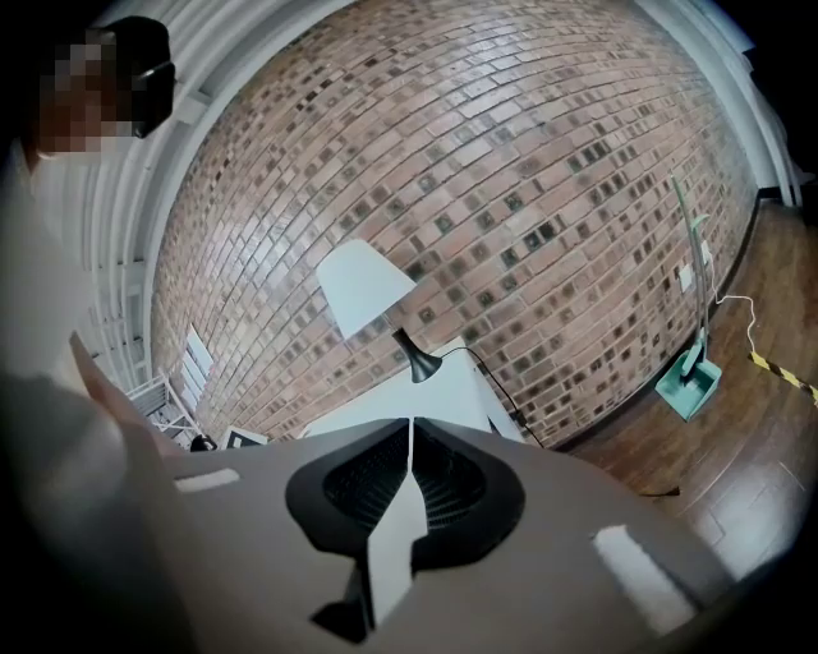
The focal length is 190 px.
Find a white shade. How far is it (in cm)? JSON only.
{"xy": [359, 282], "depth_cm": 37.6}
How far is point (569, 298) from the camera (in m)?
0.476
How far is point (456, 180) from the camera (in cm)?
44.6
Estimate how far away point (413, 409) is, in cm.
37.7
